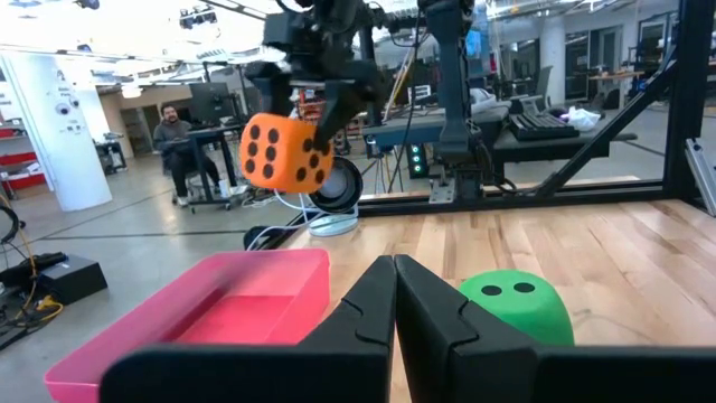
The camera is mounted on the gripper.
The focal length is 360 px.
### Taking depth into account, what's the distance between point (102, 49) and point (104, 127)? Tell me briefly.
It's about 1.11m.

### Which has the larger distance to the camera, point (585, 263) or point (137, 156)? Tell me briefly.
Probably point (137, 156).

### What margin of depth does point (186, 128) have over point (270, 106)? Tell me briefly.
Point (186, 128) is 3.90m farther back.

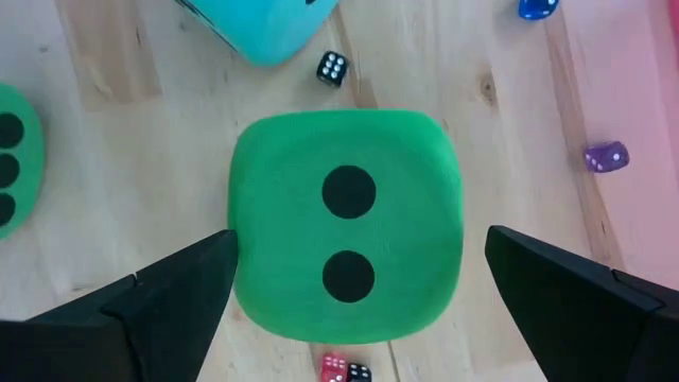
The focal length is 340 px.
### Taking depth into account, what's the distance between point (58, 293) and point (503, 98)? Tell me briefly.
It's about 0.27m.

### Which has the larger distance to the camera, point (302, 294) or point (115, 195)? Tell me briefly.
Probably point (115, 195).

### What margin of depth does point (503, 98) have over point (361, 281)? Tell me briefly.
Point (503, 98) is 0.07m farther back.

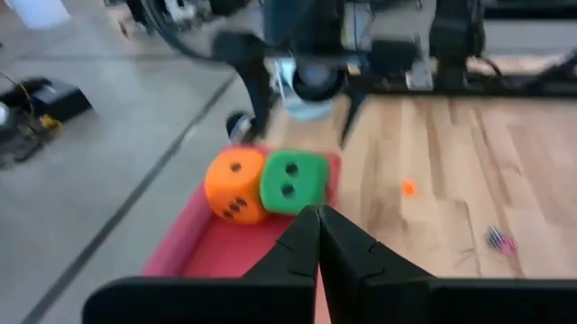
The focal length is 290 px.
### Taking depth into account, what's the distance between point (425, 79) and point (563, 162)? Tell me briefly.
It's about 0.28m.

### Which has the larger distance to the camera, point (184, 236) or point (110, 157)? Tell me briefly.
Probably point (110, 157).

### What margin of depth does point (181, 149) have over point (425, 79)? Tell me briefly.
Point (181, 149) is 1.46m farther back.

